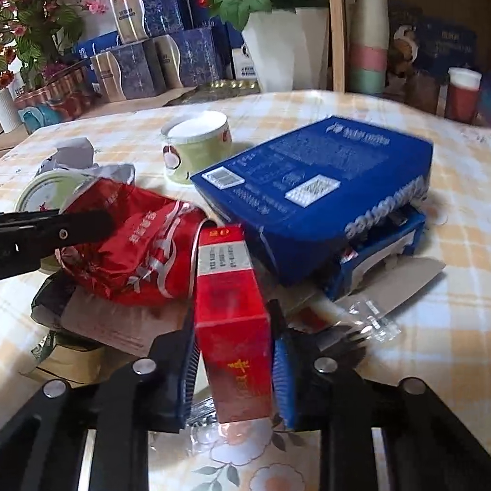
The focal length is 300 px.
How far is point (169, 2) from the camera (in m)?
0.55
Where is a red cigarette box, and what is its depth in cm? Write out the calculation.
Pixel: (227, 300)
Opposite edges: (194, 327), (270, 319)
Size in pixels = sqrt((270 - 194)^2 + (327 - 319)^2) = 76 px
Actual size ≈ 2.4 cm
Distance from the camera = focal length * actual size / size in pixels = 300 * 2.4 / 76 = 9.5 cm
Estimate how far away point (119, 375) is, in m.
0.07
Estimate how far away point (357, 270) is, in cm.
16.1
